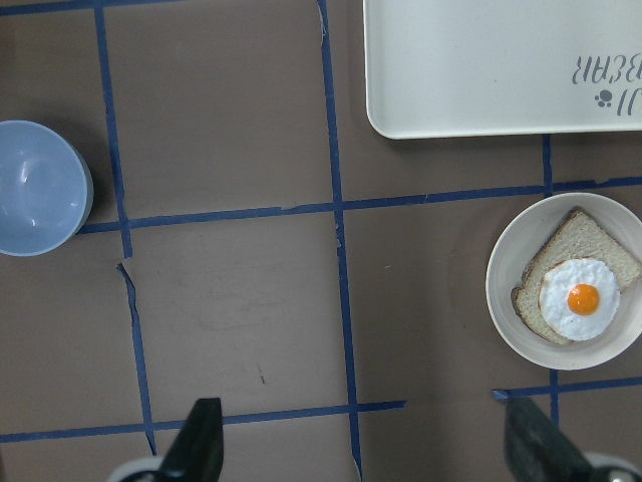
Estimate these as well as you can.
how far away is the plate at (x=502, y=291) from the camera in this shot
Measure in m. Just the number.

0.526

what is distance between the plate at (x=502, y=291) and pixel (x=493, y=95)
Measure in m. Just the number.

0.218

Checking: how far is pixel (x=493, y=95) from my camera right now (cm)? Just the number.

51.2

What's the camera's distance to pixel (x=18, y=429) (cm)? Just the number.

53.4

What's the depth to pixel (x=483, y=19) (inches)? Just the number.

19.9

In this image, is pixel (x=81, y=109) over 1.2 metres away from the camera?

no

